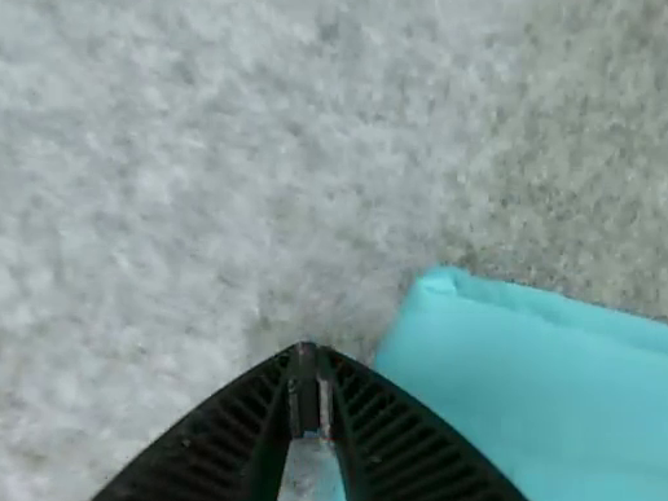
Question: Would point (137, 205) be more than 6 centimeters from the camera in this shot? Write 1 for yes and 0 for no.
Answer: 1

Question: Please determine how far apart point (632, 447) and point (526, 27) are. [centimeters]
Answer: About 9.6 centimeters

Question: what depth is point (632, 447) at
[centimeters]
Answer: About 13.4 centimeters

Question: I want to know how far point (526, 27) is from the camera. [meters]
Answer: About 0.118 meters

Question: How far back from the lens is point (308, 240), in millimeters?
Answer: About 118 millimeters

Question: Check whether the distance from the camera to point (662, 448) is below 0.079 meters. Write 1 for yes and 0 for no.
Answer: 0

